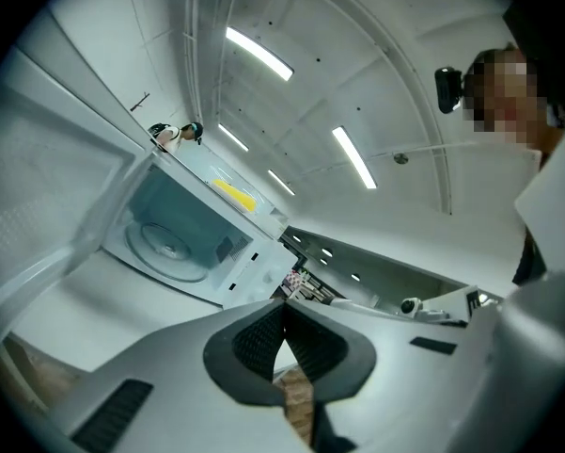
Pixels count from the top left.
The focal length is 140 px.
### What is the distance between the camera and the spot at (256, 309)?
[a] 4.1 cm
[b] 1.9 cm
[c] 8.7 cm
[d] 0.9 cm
c

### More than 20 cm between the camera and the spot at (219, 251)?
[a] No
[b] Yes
b

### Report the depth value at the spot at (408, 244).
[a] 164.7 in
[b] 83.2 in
b

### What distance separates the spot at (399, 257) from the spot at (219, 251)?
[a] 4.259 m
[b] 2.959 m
b

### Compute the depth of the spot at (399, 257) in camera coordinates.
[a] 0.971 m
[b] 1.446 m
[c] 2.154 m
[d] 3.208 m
c

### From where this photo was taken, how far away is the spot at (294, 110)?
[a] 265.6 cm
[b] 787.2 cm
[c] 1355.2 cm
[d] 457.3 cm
a

